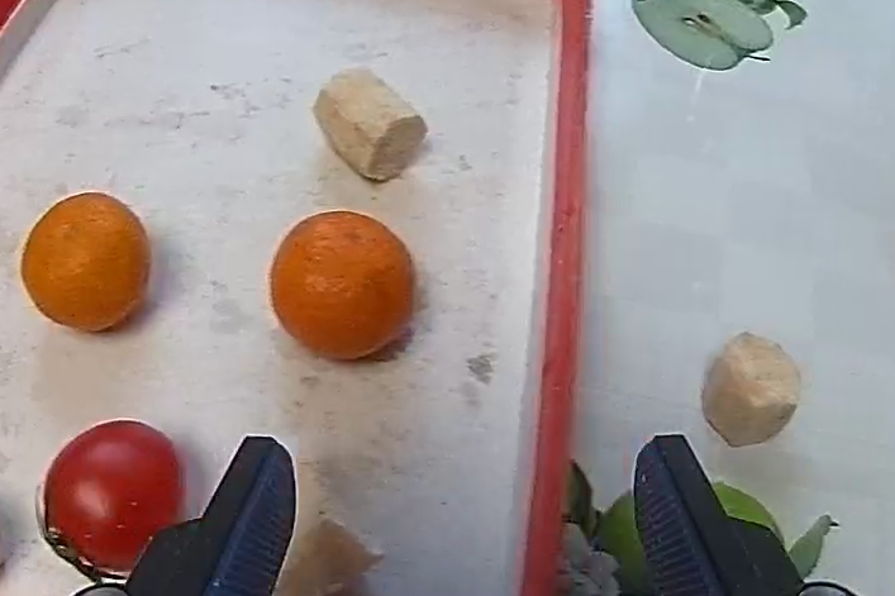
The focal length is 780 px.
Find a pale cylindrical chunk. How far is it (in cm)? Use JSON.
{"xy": [371, 128], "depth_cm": 21.5}
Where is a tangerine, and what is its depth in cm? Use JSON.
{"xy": [343, 276], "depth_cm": 17.8}
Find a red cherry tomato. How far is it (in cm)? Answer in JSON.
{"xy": [118, 482], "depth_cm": 14.6}
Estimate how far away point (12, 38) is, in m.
0.242
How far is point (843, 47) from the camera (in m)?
0.304
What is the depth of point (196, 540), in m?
0.088
